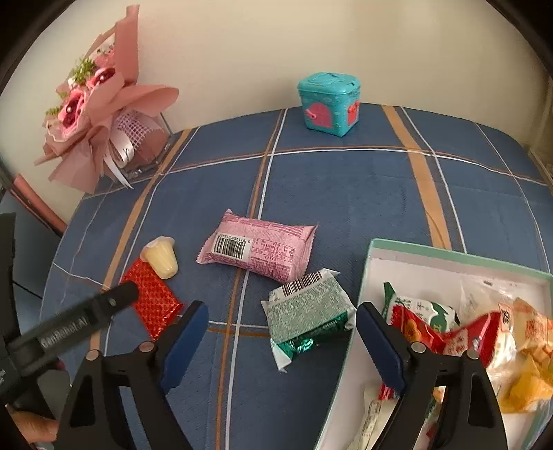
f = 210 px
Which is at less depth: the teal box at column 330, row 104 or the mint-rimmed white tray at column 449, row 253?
The mint-rimmed white tray is nearer the lens.
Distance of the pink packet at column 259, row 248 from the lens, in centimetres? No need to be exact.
The camera is 18 centimetres from the pink packet at column 259, row 248.
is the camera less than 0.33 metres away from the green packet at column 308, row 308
yes
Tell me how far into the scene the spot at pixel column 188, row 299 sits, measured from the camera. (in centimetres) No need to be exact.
The depth is 21 centimetres.
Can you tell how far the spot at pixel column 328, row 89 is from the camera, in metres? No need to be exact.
The depth is 0.22 metres.
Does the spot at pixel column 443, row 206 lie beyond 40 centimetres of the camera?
no
